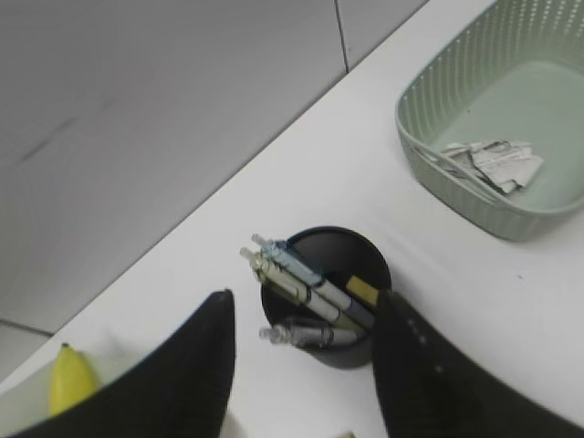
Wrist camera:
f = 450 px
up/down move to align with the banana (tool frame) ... 163 mm down
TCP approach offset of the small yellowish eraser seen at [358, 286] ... 181 mm
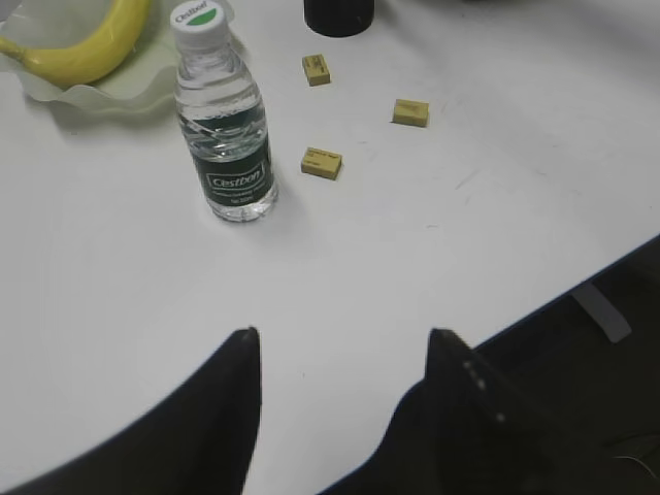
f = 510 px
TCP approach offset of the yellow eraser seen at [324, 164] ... 327 mm
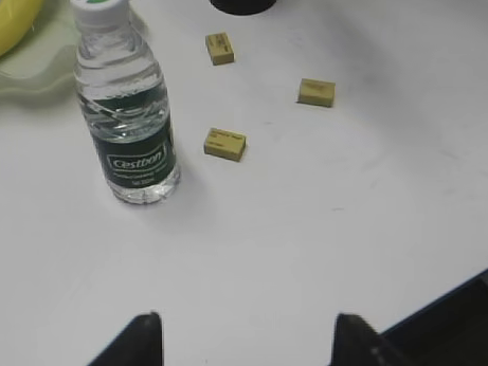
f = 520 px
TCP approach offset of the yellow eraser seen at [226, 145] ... 327 mm
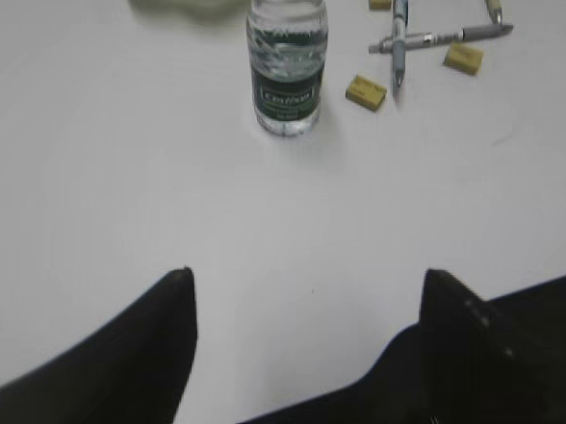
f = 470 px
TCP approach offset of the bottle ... 223 mm
